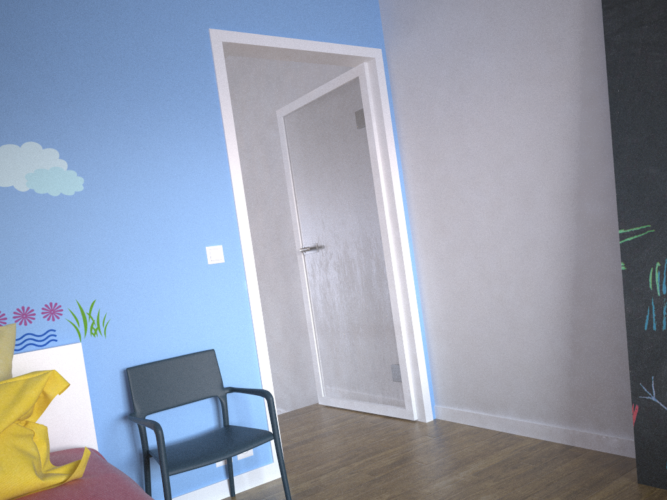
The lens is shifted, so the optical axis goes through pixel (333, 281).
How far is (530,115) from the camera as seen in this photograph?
256cm

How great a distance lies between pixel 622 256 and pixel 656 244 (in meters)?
0.13

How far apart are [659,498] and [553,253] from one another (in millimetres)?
1051

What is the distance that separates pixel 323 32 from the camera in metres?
3.04

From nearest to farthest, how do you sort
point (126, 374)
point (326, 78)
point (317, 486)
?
point (126, 374)
point (317, 486)
point (326, 78)

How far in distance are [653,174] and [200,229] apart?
1.83m

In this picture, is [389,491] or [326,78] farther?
[326,78]

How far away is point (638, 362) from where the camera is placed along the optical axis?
212 cm

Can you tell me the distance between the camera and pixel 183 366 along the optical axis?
2462 millimetres

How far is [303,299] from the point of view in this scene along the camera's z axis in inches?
173

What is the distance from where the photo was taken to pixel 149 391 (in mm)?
2349

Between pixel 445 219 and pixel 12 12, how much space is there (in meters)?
2.14

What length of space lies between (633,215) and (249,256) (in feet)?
5.30

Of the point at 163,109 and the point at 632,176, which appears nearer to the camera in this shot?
the point at 632,176

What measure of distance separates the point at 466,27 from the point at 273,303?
270cm

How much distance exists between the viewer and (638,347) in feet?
6.95

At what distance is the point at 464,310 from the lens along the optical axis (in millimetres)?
3046

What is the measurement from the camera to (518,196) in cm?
267

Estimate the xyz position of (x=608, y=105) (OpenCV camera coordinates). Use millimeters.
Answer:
(1084, -696, 2271)

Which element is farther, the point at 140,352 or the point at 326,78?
the point at 326,78

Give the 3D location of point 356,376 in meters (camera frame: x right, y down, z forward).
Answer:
(0.15, 0.61, 3.70)

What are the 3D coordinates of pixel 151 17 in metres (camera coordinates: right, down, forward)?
(-0.80, -1.16, 2.53)

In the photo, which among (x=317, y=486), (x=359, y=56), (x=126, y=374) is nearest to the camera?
(x=126, y=374)
